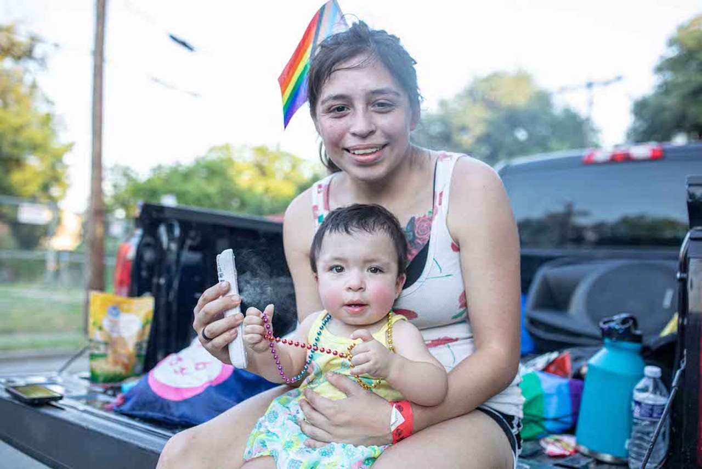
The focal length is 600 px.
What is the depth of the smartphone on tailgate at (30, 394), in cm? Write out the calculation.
Edge pixels: (9, 394), (62, 394)
Actual span ≈ 19.3 cm
Span in the image = 62 - 9 = 53 px
Depth = focal length * actual span / span in the image = 600 * 19.3 / 53 = 218.5 cm
